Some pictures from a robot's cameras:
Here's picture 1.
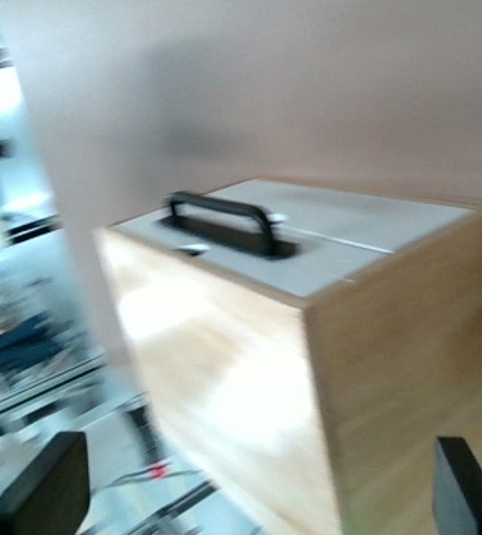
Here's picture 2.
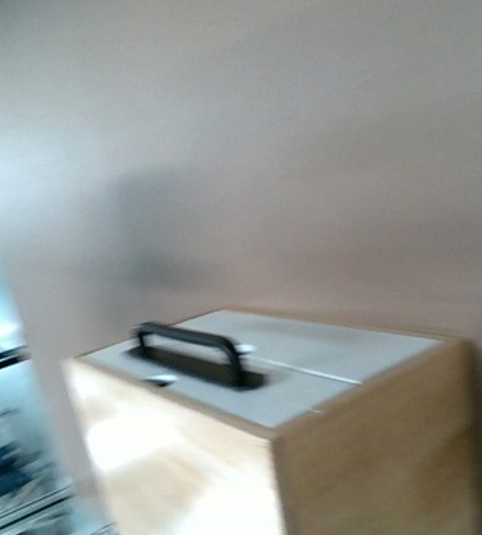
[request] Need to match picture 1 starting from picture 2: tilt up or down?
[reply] Down
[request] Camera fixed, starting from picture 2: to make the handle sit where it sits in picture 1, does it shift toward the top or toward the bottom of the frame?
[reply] Toward the top
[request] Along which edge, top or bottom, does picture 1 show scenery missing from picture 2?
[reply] Bottom
